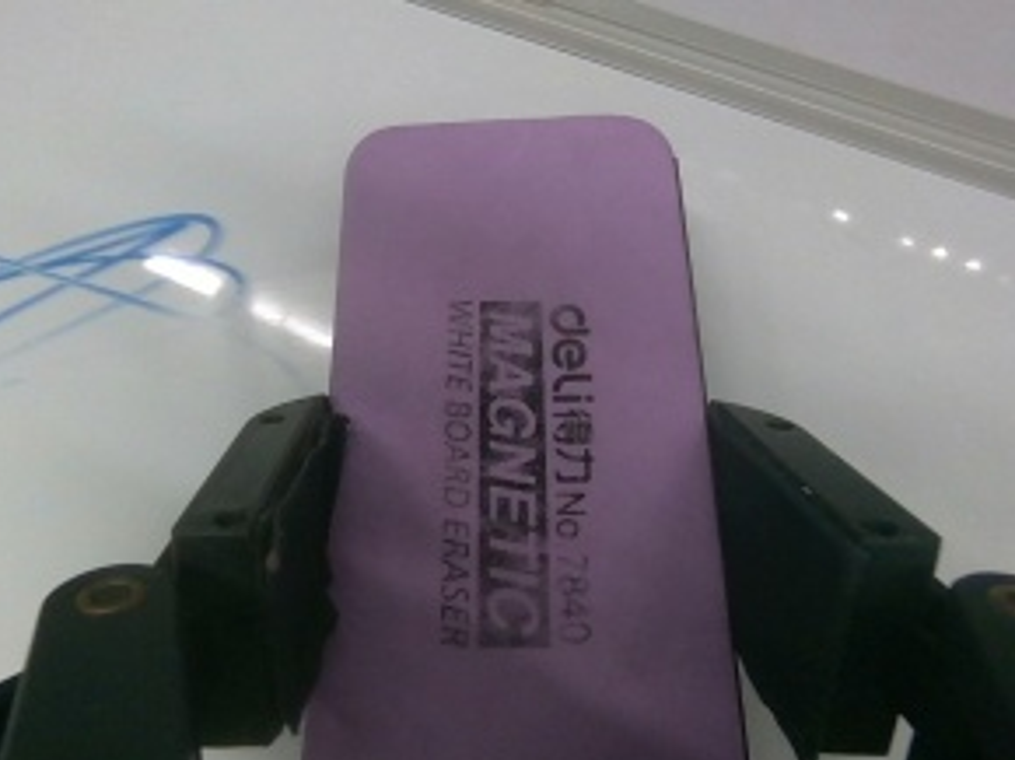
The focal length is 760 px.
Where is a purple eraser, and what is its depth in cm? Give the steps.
Position in the image: (526, 705)
Opposite edges: (344, 479), (708, 479)
Span in the image = 708 − 344 = 364 px
Physical span ≈ 4.1 cm
Distance = focal length × physical span ÷ span in the image = 760 × 4.1 ÷ 364 = 8.6 cm
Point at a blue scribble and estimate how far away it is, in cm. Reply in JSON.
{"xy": [68, 271], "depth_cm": 14.3}
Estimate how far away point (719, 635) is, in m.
0.080
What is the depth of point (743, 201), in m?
0.146
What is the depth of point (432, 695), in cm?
8.0
